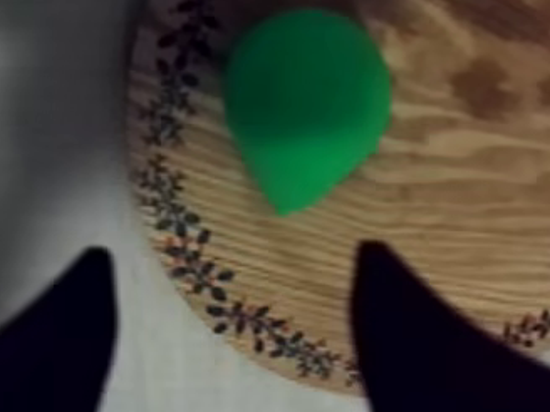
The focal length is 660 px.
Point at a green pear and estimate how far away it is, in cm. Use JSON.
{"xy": [307, 108], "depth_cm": 22.7}
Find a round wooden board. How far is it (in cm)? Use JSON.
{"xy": [518, 22], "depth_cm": 27.8}
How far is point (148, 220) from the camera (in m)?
0.27
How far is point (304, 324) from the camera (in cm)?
30.0
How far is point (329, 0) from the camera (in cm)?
26.1
